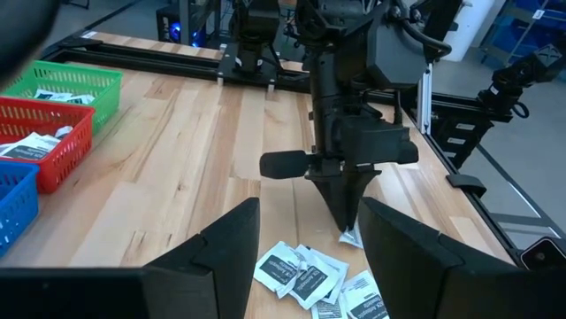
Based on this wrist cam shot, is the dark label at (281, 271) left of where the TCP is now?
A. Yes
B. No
A
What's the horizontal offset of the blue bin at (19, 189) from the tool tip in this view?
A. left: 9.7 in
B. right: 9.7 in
A
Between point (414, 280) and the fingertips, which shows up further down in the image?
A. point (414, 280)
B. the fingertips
A
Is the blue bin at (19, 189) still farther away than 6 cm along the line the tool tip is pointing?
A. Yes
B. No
A
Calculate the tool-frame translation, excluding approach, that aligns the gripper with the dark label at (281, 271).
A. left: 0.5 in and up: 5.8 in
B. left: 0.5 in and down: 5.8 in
B
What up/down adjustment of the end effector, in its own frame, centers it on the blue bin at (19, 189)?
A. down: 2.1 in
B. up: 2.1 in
A
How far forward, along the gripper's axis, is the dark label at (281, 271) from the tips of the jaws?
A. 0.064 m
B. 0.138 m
B
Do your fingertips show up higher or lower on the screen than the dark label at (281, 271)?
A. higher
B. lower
A
